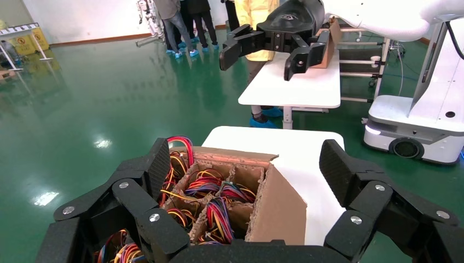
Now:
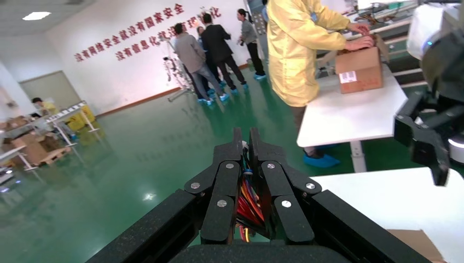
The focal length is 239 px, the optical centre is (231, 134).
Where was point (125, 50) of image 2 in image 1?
out of view
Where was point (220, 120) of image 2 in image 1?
[185, 76]
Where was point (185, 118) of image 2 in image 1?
[150, 67]
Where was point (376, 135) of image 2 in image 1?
[305, 104]
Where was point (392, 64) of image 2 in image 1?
[345, 53]
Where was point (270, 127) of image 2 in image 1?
[230, 91]
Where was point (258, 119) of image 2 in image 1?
[222, 81]
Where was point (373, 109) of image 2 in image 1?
[311, 84]
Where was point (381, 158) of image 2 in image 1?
hidden
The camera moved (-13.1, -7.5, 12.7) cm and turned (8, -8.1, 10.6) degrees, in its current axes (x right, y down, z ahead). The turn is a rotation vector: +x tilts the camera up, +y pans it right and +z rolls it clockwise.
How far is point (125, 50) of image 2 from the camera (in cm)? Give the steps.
In image 1: out of view, so can't triangulate
Depth ≈ 691.6 cm
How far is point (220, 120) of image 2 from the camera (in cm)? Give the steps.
In image 1: (185, 76)
Lens distortion: small
With the camera's turn undone = (185, 76) rotated by (-8, 8.1, -10.6) degrees = (213, 117)
Disparity in x = 213 − 220 = -7 px, too small to triangulate
Depth ≈ 415.3 cm
